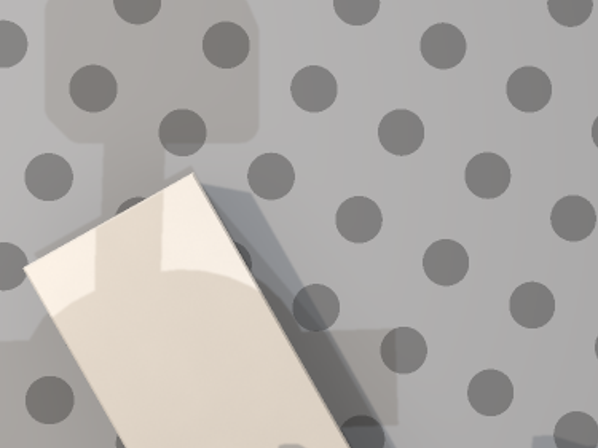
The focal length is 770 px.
Between the box located at column 208, row 381 and the spot at column 594, row 329, the one lying at greater depth is the spot at column 594, row 329.
The distance from the camera to the spot at column 332, row 75 is 29.5 centimeters.
Ranking the spot at column 190, row 346 and the spot at column 514, row 24 by depth, the farther comes out as the spot at column 514, row 24.
The spot at column 174, row 211 sits 25.4 centimeters from the camera.
